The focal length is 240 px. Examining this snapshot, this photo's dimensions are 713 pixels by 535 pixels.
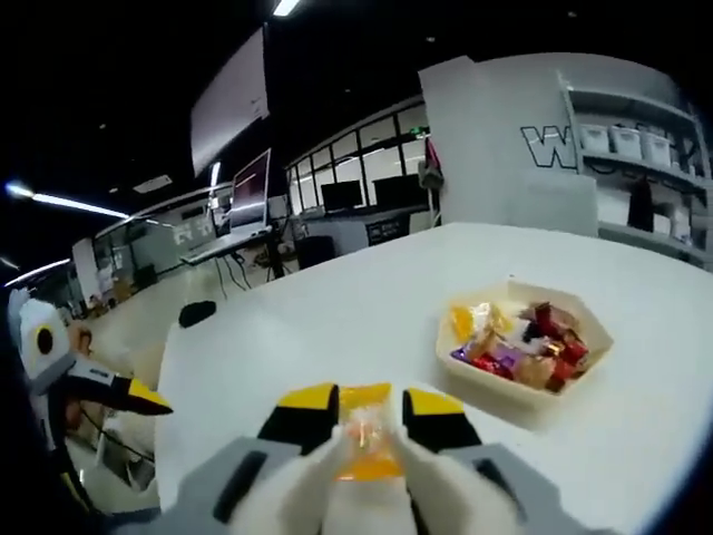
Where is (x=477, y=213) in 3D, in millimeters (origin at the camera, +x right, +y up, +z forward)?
(1170, 726, 2239)

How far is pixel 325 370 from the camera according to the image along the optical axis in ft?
0.786

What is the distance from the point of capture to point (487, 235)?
74.3cm

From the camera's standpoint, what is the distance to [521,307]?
275mm

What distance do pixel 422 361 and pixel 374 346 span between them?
0.064 m

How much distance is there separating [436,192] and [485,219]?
639mm

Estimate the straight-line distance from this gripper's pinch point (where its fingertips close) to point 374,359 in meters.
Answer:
0.125

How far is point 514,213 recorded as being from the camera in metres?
1.981

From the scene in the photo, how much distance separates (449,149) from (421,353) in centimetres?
259.2

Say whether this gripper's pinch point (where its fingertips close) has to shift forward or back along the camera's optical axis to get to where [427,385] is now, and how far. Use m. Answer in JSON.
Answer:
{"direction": "forward", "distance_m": 0.072}

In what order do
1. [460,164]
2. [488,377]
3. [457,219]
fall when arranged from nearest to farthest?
1. [488,377]
2. [460,164]
3. [457,219]

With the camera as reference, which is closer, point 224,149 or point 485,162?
point 224,149

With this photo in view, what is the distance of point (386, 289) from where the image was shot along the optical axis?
425 millimetres

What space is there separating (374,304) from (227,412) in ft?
0.878

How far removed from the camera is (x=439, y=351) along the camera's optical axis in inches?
7.77

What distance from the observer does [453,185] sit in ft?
7.549

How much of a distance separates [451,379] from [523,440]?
0.312ft

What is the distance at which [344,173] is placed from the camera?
4.426 metres

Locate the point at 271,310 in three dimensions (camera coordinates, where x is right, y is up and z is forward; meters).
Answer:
(-0.179, -0.054, 0.406)

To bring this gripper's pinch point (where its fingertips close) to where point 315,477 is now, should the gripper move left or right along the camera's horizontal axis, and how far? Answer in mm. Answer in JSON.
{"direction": "left", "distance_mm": 27}

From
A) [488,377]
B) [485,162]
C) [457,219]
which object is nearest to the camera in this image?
[488,377]

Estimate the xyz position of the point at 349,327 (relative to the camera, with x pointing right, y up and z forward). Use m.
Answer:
(-0.026, -0.064, 0.322)

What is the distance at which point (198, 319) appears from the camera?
1.293ft

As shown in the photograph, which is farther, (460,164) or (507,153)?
(460,164)

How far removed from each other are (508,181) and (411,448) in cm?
255.9

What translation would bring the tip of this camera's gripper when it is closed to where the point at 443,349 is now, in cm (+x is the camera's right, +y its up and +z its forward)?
(6.5, -1.3, 9.3)

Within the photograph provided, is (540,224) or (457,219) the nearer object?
(540,224)
